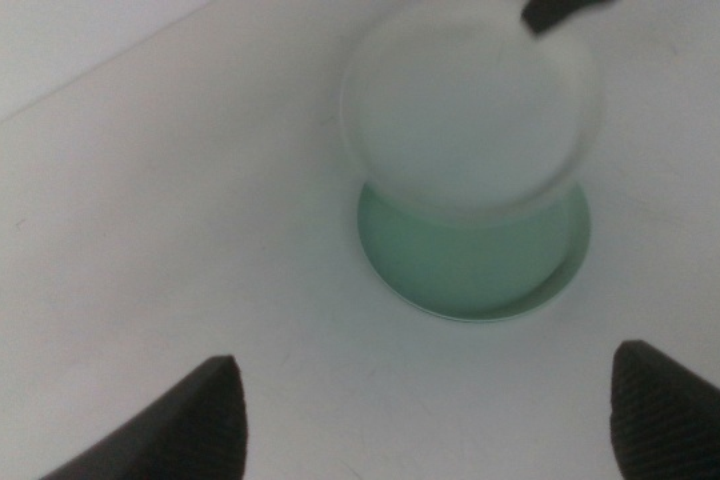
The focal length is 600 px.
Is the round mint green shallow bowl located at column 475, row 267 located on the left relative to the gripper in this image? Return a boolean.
False

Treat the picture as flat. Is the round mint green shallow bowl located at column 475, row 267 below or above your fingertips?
Above

